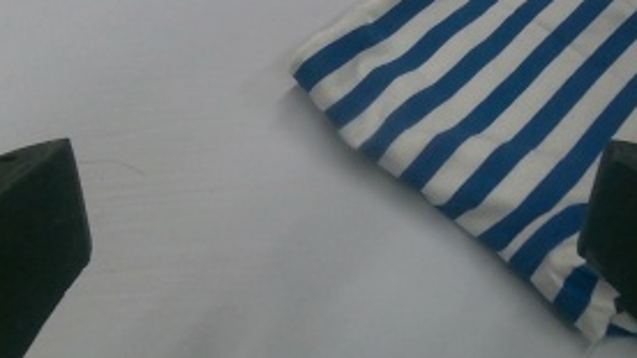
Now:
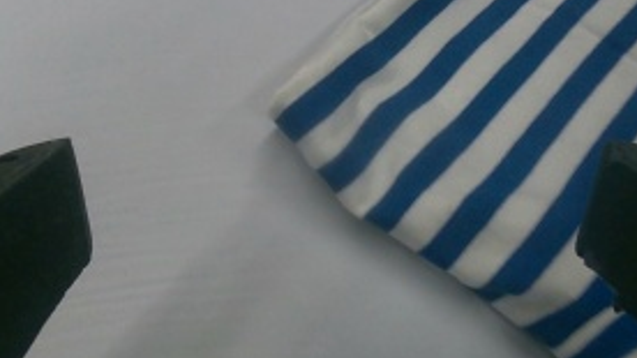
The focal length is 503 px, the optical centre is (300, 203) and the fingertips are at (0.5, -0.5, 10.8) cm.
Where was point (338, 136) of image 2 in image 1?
[342, 86]
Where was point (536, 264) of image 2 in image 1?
[488, 184]
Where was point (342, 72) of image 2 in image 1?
[347, 41]
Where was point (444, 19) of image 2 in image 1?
[428, 12]
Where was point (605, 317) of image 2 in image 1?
[540, 220]
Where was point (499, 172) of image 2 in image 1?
[465, 122]
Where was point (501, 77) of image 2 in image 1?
[471, 57]
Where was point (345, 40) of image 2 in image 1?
[349, 20]
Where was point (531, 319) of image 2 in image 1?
[483, 229]
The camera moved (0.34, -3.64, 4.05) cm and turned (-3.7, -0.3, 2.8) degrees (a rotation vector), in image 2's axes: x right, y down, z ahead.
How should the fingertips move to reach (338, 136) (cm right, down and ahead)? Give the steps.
Match in image 1: (342, 86)
Lens distortion: small
With the camera's turn undone = (342, 86) rotated by (3.7, 0.3, -2.8) degrees = (339, 49)
Parallax in y = 49 - 136 = -87 px
Pixels from centre = 49 - 203 = -154 px
Depth = (focal length * move down - pixels from centre * move ahead) / parallax = (503 * (-3.64) - (-154) * 4.05) / (-87) = (-1830.92 - (-623.7)) / (-87) = -1207.22 / (-87) = 13.9 cm
Right of the camera = (x - centre x) * depth / focal length = (338 - 300) * 13.9 / 503 = 1.1 cm
Down from the camera = (y - centre y) * depth / focal length = (136 - 203) * 13.9 / 503 = -1.9 cm
Offset = (right, down, depth) - fingertips = (1.1, -1.9, 13.9) - (0.5, -0.5, 10.8) = (0.6, -1.4, 3.1) cm
Between the fingers? no
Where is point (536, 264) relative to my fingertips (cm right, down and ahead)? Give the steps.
Match in image 1: (488, 184)
Lens distortion: small
With the camera's turn undone = (488, 184) rotated by (3.7, 0.3, -2.8) degrees = (490, 142)
Parallax in y = 142 - 264 = -122 px
Pixels from centre = 142 - 203 = -61 px
Depth = (focal length * move down - pixels from centre * move ahead) / parallax = (503 * (-3.64) - (-61) * 4.05) / (-122) = (-1830.92 - (-247.05)) / (-122) = -1583.87 / (-122) = 13.0 cm
Right of the camera = (x - centre x) * depth / focal length = (536 - 300) * 13.0 / 503 = 6.1 cm
Down from the camera = (y - centre y) * depth / focal length = (264 - 203) * 13.0 / 503 = 1.6 cm
Offset = (right, down, depth) - fingertips = (6.1, 1.6, 13.0) - (0.5, -0.5, 10.8) = (5.6, 2.1, 2.2) cm
Between the fingers? no
